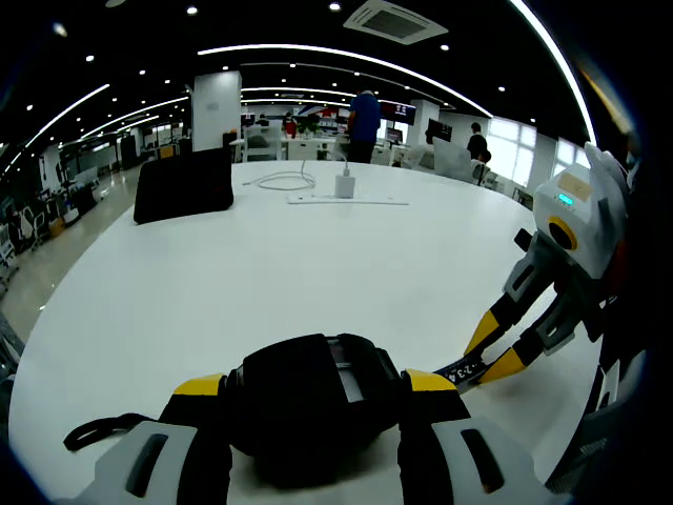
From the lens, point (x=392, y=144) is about 3.246 metres away.
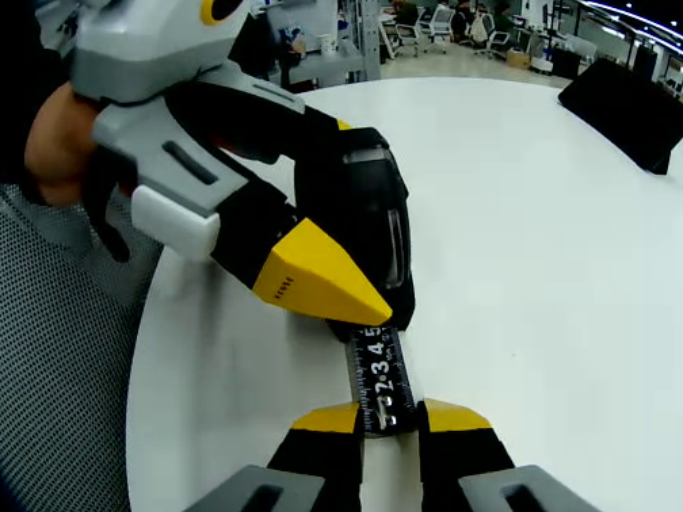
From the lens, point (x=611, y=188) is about 0.192 metres away.
